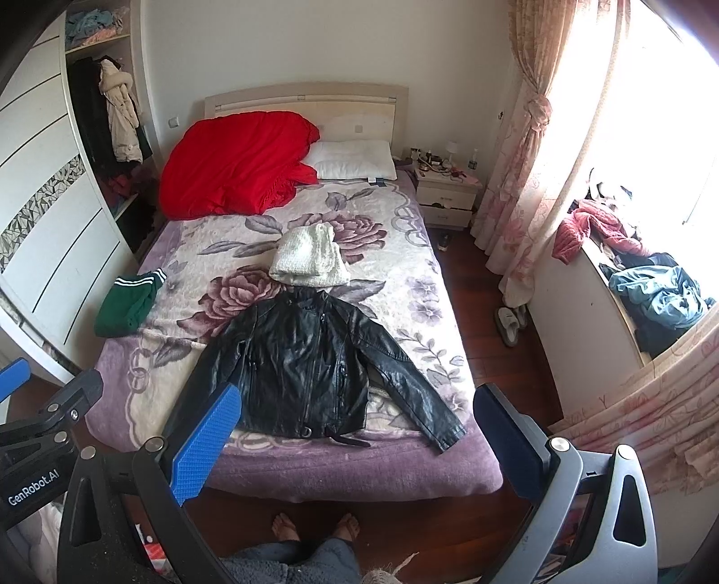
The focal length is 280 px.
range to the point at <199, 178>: 34 inches
